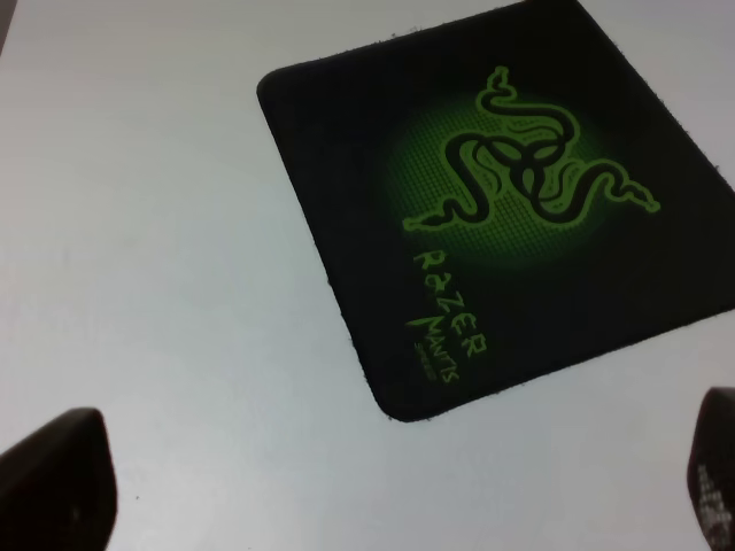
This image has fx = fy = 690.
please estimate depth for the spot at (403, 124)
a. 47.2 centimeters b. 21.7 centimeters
a.
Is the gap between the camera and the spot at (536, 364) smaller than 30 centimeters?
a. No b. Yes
a.
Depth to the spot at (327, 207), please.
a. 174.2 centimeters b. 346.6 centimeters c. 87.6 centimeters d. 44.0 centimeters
d.
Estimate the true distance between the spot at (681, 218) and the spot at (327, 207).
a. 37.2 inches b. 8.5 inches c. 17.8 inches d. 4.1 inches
b.
